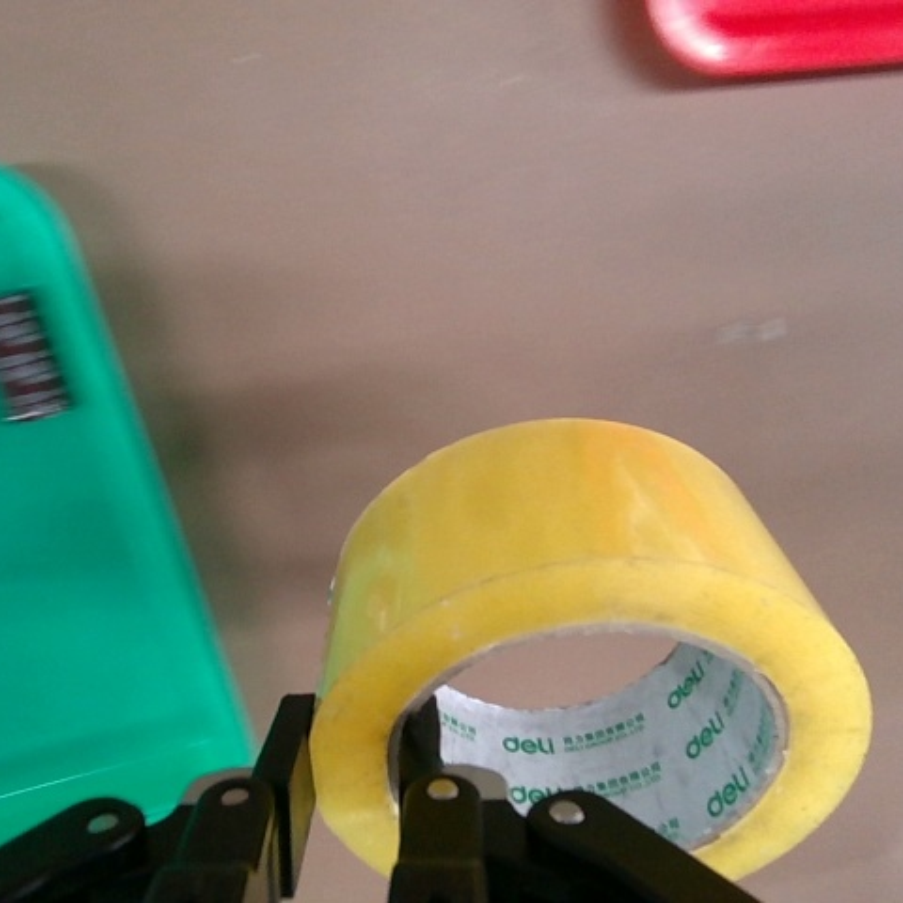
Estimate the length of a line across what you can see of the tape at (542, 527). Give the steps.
Actual span: about 9.5 cm
Edge pixels: (328, 641), (853, 653)
Span in the image = sqrt((853 - 328)^2 + (653 - 641)^2) = 525 px
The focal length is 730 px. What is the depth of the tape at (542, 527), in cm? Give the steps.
Depth = focal length * actual span / span in the image = 730 * 9.5 / 525 = 13.2 cm
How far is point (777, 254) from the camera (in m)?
0.350
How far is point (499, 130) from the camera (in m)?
0.311
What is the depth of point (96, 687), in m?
0.377
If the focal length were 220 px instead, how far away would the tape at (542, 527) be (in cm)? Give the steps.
Depth = focal length * actual span / span in the image = 220 * 9.5 / 525 = 4.0 cm
